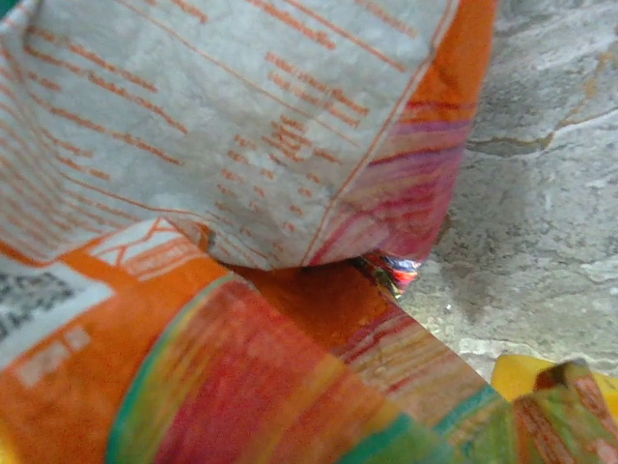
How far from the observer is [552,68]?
0.077m

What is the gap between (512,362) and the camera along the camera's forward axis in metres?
0.084

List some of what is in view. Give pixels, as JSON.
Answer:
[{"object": "orange packet", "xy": [241, 387]}]

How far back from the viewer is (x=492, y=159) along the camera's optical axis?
0.086 metres

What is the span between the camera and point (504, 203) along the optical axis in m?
0.087

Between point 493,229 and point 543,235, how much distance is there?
0.034 ft

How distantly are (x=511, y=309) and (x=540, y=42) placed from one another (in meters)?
0.061

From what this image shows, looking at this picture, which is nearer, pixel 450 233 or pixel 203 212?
pixel 203 212

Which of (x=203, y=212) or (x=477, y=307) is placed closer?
(x=203, y=212)

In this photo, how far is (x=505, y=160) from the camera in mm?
85

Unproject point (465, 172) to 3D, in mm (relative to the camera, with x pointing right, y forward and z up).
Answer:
(37, 89, 14)

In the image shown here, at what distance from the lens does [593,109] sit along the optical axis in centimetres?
7.6

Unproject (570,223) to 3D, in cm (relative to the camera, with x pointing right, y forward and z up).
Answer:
(5.8, 8.3, 0.2)

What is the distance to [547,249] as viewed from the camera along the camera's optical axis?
8.6 centimetres

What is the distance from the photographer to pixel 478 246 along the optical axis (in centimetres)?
9.2
